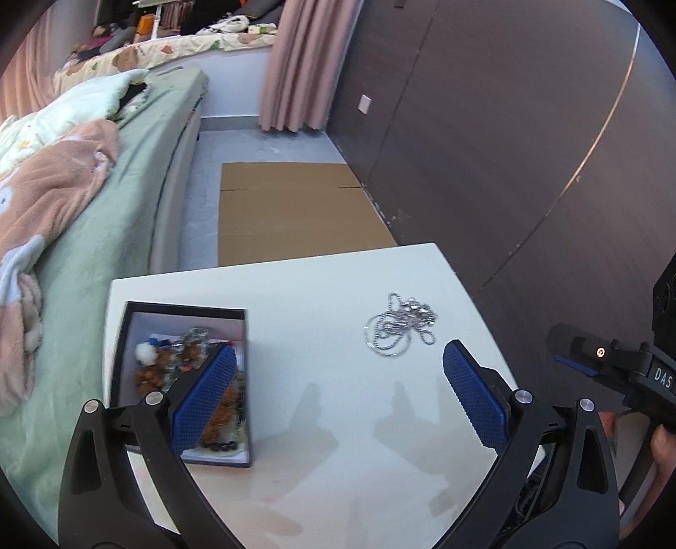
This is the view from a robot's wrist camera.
Input: Report the depth value at the surface at <332, 307>. [cm]
Output: 27.8 cm.
Input: Report the depth value at the surface at <369, 403>. [cm]
Output: 22.1 cm.
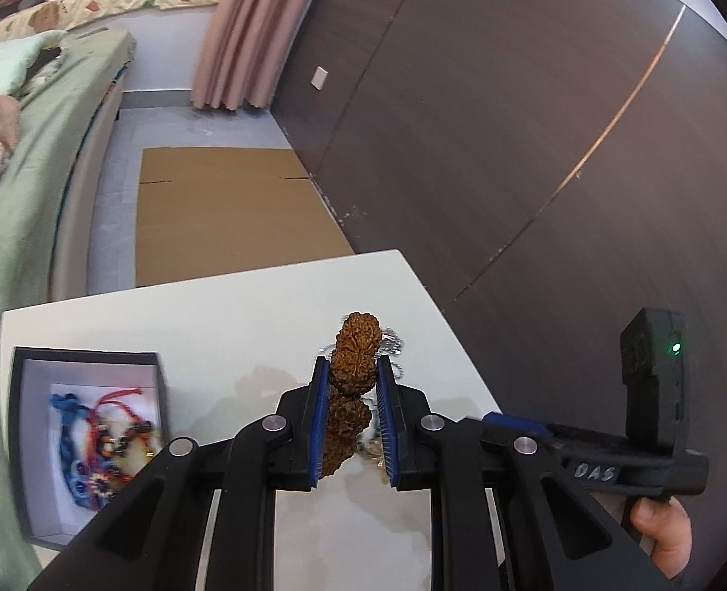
Input: Report the depth value at the surface at <217, 353>. [cm]
Output: 21.7 cm.
Input: Report the depth value at the surface at <284, 40>. [cm]
Output: 105.7 cm.
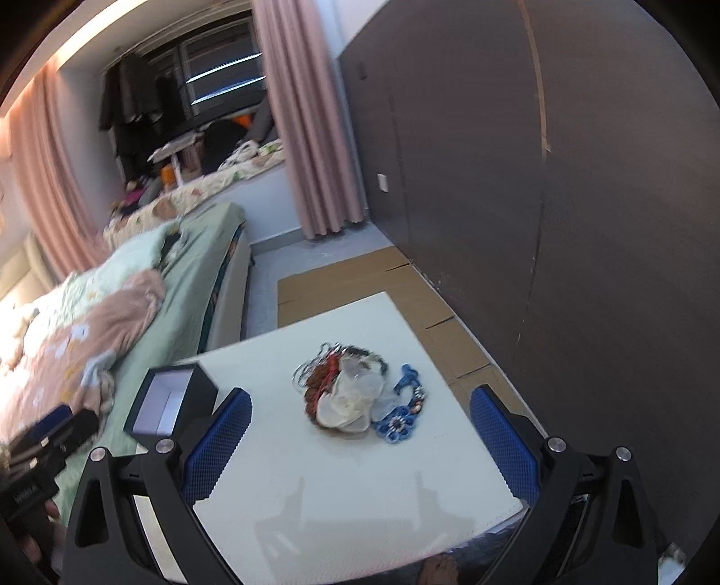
Input: Report the depth value at the surface at <439, 425>. [cm]
Output: 25.6 cm.
Input: Report the depth value at the surface at <384, 222>. [cm]
Output: 159.0 cm.
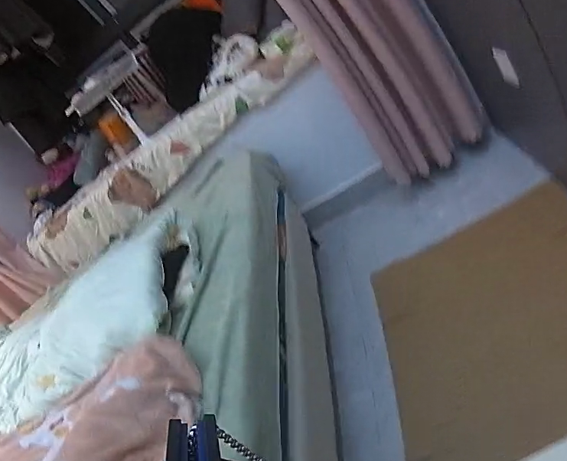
Input: Report the depth value at the surface at <185, 210>. [cm]
Output: 152.4 cm.
Input: Report the depth value at the surface at <441, 318>. [cm]
Output: 117.3 cm.
